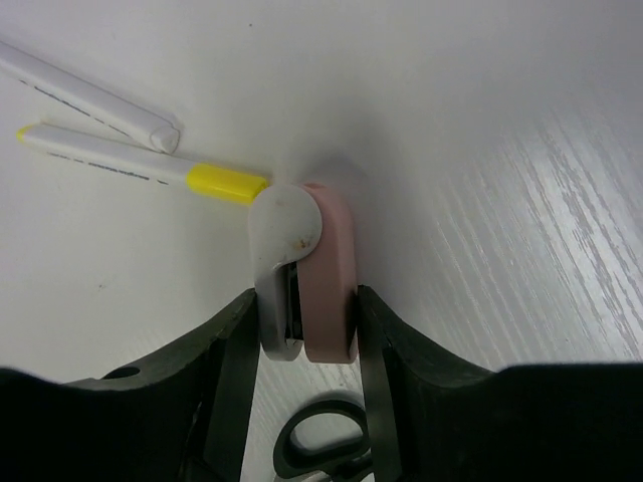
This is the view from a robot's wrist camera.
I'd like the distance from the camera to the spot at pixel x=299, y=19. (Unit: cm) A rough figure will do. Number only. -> 14
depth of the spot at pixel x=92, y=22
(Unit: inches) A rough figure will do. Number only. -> 7
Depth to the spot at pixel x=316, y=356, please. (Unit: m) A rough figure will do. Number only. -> 0.14
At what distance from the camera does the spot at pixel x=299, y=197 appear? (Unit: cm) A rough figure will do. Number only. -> 13
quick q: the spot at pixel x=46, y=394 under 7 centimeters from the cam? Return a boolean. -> True
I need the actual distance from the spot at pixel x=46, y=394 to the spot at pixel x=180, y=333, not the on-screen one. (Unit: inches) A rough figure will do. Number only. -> 6
